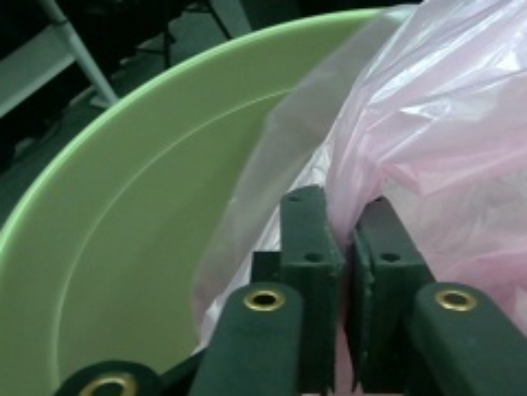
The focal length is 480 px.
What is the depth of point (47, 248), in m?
0.186
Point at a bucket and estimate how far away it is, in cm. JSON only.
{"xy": [82, 300], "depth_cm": 19.5}
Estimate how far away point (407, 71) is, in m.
0.114
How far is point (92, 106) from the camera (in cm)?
202.5
